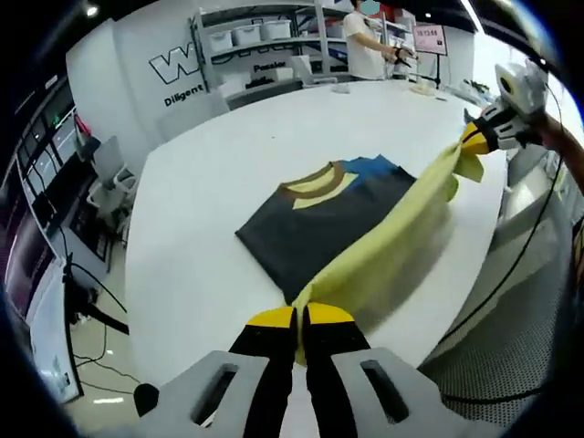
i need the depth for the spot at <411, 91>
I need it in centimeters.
I'd estimate 96.1 cm.
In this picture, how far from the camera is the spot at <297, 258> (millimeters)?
That's 253 mm.
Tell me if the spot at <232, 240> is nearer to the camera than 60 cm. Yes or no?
yes
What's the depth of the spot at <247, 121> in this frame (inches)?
It's 27.9 in away.
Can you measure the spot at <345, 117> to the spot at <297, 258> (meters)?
Around 0.564 m.
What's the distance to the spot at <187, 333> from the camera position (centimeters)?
I'd say 19.8 cm.
